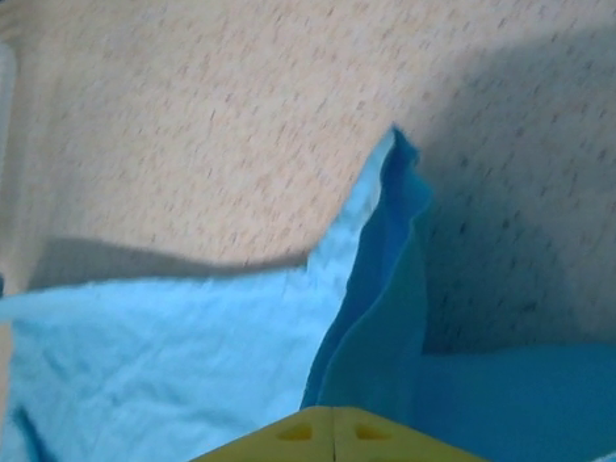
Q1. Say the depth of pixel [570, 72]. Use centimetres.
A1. ~22 cm.

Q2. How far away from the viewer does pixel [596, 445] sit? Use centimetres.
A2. ~18 cm.

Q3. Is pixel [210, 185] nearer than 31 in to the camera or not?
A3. Yes.

